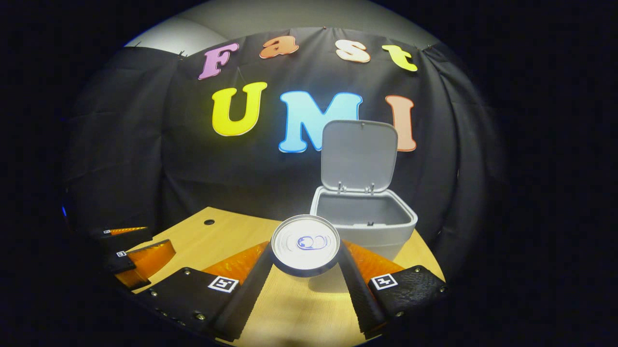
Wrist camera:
Estimate the camera's range to the open bin at (364, 219). No need to be exact. Tell me briefly. Roughly 426 millimeters.
Using depth, how far is the open bin at (364, 219) from the point at (276, 63)? No need to be exact. Tell me briefly. Approximately 855 millimeters.
When you look at this picture and think about how far things are from the camera, which would you say is nearer, the point at (194, 198) or the point at (236, 226)? Tell me briefly. The point at (236, 226), by the look of it.
Give me the depth of the point at (253, 100). No need to be exact. Tell me briefly. Depth: 594 millimeters.
What is the distance between the camera and the point at (393, 136)? No need to be exact. Tell me briefly. Approximately 339 millimeters.
Report the depth value at the point at (276, 63). No need to be exact. Tell me briefly. The depth is 551 millimeters.
